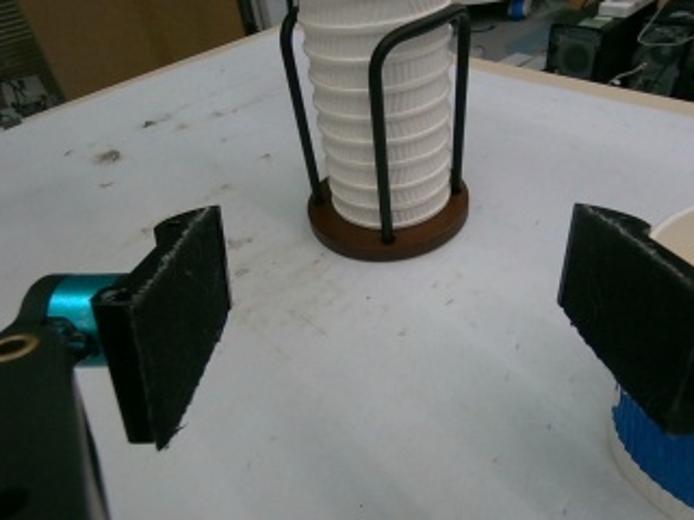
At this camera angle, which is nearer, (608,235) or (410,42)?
(608,235)

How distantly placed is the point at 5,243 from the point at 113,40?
170.1cm

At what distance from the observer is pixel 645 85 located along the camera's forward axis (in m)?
1.470

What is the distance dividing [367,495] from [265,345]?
9.4 centimetres

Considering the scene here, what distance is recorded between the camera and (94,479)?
0.049 meters

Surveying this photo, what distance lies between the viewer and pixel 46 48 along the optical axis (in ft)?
5.466

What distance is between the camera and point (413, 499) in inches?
7.06

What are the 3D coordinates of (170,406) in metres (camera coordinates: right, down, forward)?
(-0.030, 0.025, 0.080)

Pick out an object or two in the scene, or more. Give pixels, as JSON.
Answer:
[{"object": "wire holder", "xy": [387, 131]}]

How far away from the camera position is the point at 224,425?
0.214 metres

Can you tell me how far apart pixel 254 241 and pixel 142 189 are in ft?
0.447

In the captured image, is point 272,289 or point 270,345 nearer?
point 270,345

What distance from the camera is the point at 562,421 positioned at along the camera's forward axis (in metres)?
0.194

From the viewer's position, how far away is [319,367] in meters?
0.231

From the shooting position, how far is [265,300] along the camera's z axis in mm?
271

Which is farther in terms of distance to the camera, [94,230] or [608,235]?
[94,230]

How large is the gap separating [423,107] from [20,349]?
21.6 centimetres

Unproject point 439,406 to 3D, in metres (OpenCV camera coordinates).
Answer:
(0.041, 0.065, 0.207)
